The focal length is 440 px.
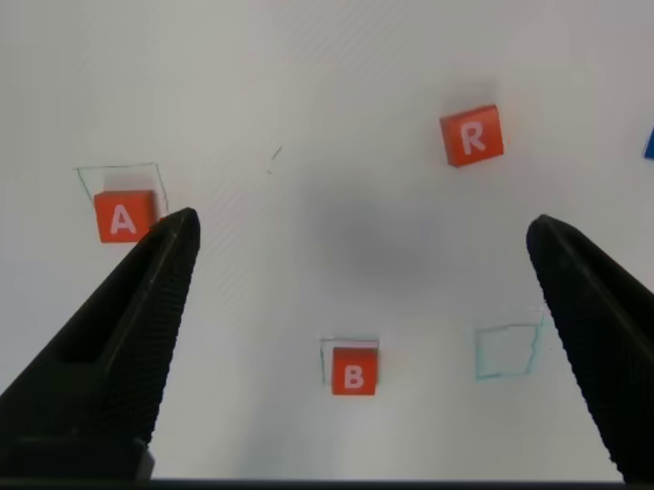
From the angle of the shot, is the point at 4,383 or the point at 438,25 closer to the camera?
the point at 438,25

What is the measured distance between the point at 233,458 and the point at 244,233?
0.581ft

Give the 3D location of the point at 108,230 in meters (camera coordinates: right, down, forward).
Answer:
(-0.131, -0.009, 0.262)

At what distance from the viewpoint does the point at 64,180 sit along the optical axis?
268 mm

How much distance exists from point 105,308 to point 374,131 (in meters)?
0.208

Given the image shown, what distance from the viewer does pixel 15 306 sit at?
291 millimetres

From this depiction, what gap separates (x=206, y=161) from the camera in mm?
267

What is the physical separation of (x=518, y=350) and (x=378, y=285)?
11.4 centimetres

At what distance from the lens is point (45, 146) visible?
26.2cm

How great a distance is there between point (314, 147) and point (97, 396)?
215 millimetres

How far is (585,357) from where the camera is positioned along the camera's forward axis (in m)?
0.093

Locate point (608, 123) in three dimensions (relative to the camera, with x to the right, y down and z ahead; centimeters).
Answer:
(17.2, -7.5, 26.7)

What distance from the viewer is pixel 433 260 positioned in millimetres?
290

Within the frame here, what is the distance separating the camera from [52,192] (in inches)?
10.62

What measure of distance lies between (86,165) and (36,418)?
23.6 centimetres

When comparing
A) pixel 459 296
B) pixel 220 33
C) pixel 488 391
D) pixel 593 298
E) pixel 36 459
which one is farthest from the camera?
pixel 488 391

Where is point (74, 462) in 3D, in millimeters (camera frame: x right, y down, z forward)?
(-35, 30, 61)

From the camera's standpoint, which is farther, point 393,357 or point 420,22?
point 393,357

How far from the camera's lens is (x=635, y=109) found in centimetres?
26.5

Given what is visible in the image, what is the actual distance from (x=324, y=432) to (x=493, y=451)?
13.2cm

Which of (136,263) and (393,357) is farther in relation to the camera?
(393,357)

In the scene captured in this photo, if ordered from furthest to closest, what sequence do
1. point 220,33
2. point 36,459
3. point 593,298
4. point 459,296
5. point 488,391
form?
point 488,391 → point 459,296 → point 220,33 → point 593,298 → point 36,459

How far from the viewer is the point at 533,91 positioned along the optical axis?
260 millimetres
